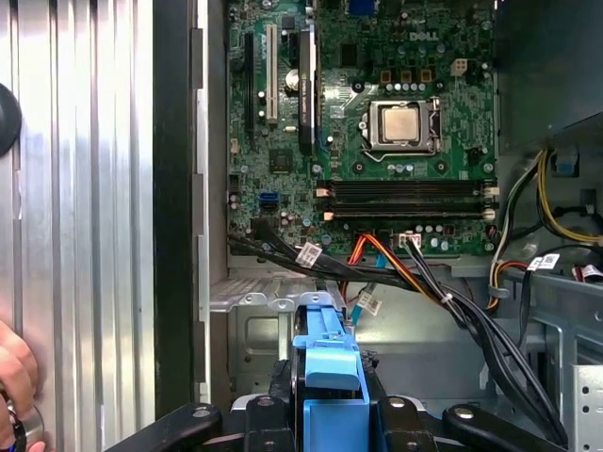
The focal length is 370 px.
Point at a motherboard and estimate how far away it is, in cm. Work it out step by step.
Location: (361, 99)
Edges: (230, 128), (494, 128)
Size in pixels = 494 - 230 = 264 px
Real size: about 24.4 cm
Depth = focal length * real size / size in pixels = 370 * 24.4 / 264 = 34.2 cm
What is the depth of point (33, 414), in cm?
35.9
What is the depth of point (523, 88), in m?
0.311
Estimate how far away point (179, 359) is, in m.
0.186
